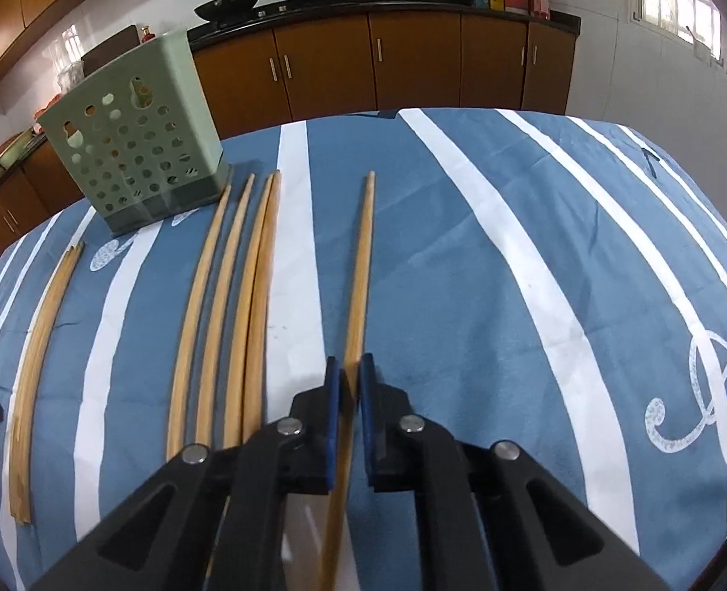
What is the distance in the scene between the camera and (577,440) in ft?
0.327

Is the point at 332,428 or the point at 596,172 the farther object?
the point at 596,172

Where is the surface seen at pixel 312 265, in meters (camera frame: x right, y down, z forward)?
(-0.029, -0.016, 0.170)

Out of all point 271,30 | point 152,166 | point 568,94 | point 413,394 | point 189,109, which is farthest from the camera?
point 568,94

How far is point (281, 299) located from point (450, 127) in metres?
0.247

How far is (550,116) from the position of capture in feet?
1.031

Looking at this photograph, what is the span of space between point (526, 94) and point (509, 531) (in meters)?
1.804

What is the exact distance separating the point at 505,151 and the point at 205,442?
1.010ft

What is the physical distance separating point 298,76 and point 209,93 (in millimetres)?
381

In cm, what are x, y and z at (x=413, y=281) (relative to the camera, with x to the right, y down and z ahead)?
(2.6, -0.7, 15.7)

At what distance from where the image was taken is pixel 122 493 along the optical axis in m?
0.092

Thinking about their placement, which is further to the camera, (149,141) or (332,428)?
(149,141)

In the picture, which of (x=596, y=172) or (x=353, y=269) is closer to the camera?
(x=353, y=269)

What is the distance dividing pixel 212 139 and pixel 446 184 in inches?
7.28

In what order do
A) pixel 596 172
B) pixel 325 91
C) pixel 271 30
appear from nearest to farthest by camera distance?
pixel 596 172 → pixel 271 30 → pixel 325 91

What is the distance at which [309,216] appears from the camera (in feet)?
0.644

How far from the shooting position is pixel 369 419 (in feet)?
0.277

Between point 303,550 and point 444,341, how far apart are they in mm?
109

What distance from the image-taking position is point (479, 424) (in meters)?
0.112

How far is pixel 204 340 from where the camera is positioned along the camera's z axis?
0.145m

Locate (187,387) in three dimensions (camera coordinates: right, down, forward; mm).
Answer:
(-84, 45, 126)

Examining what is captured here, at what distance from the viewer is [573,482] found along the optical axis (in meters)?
0.088

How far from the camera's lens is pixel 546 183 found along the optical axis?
0.209 m
